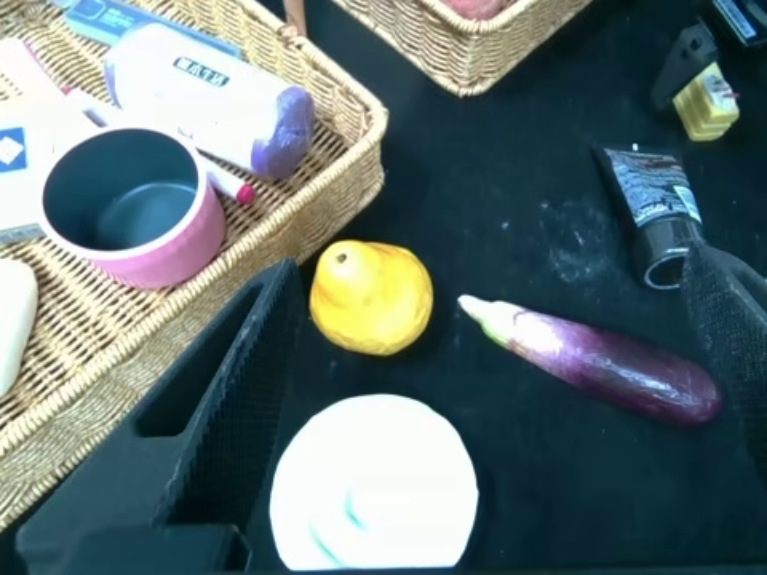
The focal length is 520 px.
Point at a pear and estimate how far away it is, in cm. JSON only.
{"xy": [369, 296], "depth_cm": 27.4}
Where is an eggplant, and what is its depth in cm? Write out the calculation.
Position in the image: (611, 360)
Endpoints: (461, 305), (718, 408)
Size in the image = sqrt((718 - 461)**2 + (408 - 305)**2) = 277 px
Physical size ~ 16.9 cm
Depth = focal length * physical size / size in the image = 520 * 16.9 / 277 = 31.7 cm
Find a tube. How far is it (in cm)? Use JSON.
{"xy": [652, 208], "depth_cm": 35.7}
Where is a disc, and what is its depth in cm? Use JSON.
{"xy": [373, 489], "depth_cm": 28.0}
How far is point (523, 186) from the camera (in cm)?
39.5
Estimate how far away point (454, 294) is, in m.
0.353
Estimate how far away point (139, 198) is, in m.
0.338
